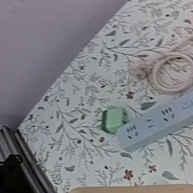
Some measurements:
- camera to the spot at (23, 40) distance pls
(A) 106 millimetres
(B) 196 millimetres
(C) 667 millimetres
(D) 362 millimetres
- C
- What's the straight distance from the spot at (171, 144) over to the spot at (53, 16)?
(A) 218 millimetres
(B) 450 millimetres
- B
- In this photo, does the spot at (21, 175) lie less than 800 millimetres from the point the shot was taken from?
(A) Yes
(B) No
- A
